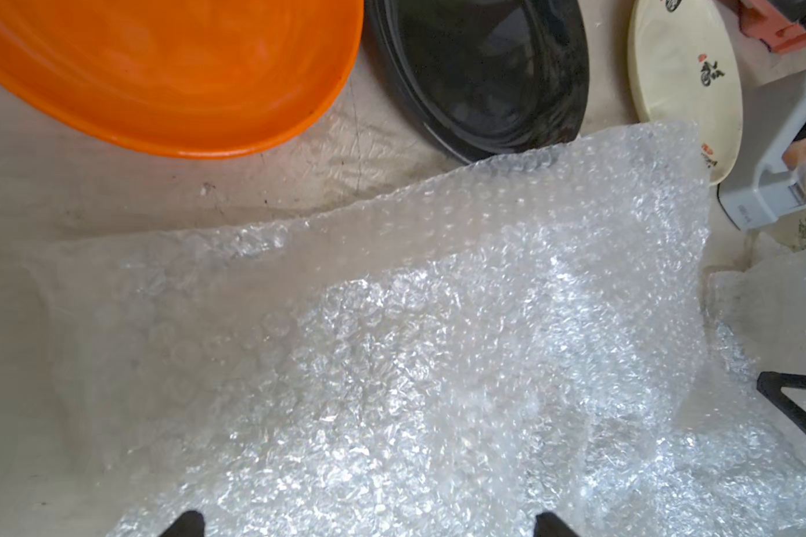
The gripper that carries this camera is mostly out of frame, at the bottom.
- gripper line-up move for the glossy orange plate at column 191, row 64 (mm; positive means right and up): (-66, 101)
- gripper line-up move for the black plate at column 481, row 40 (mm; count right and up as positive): (61, 117)
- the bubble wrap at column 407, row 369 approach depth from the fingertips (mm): 95
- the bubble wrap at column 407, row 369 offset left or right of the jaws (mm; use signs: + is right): 19
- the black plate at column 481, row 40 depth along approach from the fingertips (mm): 189
